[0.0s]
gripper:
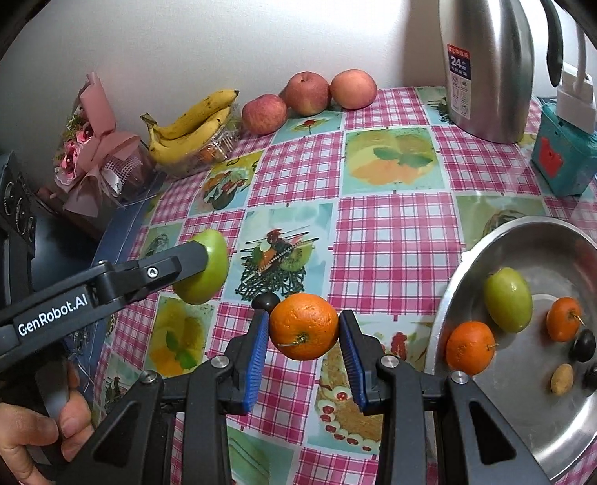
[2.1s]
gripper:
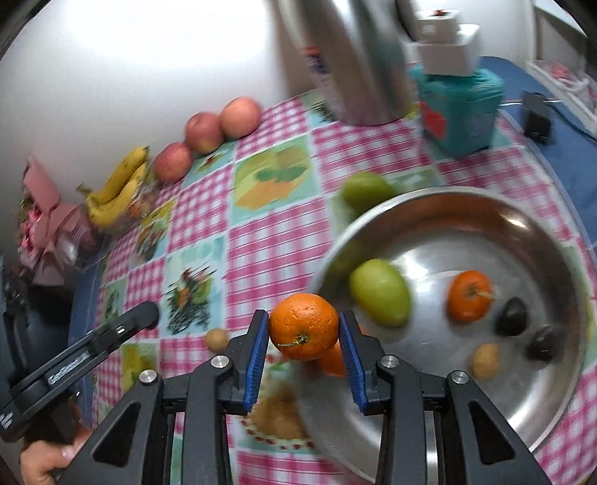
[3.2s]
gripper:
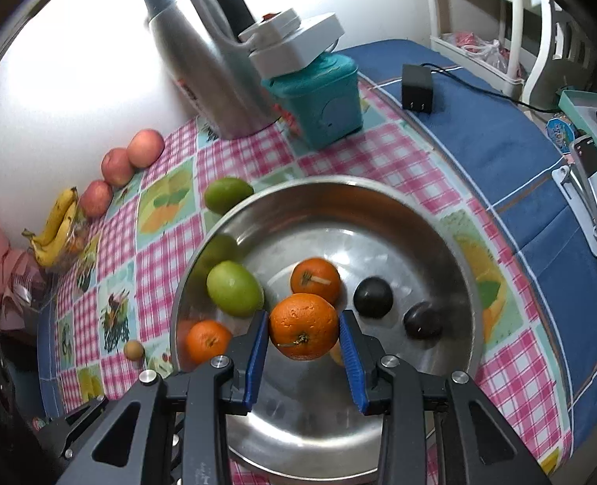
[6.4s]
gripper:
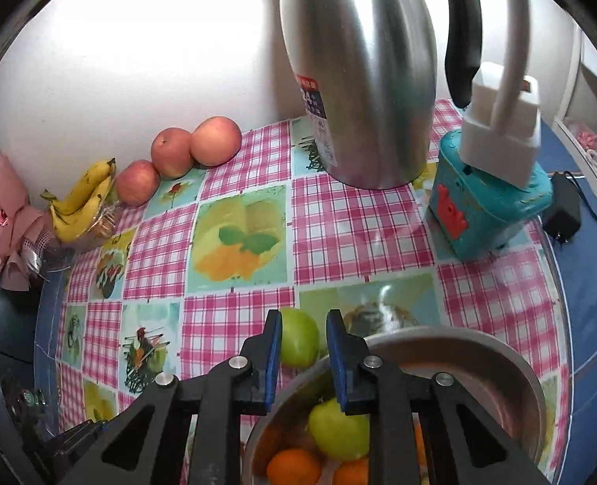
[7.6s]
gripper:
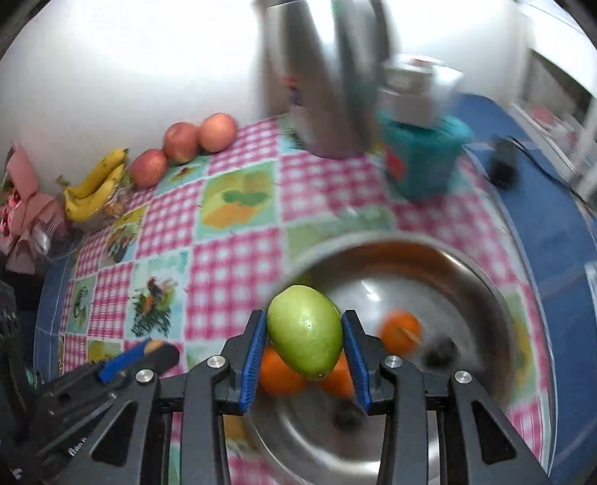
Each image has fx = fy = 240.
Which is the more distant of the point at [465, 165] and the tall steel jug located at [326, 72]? point at [465, 165]
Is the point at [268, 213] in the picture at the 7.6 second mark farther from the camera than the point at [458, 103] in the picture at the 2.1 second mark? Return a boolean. True
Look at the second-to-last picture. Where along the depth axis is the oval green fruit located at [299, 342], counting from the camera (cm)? 14.6
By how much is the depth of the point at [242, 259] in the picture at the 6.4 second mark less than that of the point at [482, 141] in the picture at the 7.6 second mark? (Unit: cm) 3.8
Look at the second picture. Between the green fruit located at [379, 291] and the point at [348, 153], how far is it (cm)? 17.8
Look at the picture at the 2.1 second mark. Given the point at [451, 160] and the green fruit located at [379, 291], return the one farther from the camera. point at [451, 160]
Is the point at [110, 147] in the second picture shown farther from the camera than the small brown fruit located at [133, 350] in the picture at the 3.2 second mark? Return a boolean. True
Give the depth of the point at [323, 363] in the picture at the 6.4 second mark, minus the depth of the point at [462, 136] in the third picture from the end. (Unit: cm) -6.3
